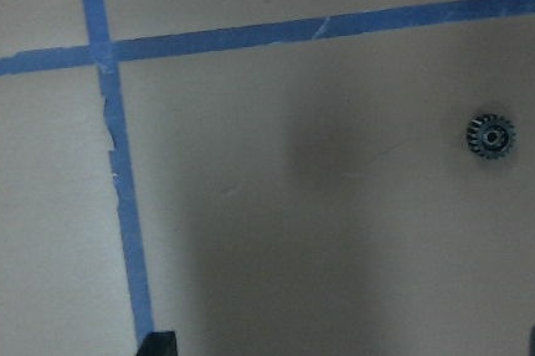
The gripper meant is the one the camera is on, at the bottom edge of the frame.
Query: up or down in the cam view to aim at the small black bearing gear at x=490, y=132
Result: up
Query: For alignment with the small black bearing gear at x=490, y=132, what lateral step should the arm take, in m? Round it.
Result: 0.08 m right
Query: How far is the small black bearing gear at x=490, y=132 beyond where the jaws currently end, along the gripper axis, in m? Round it.
Result: 0.13 m
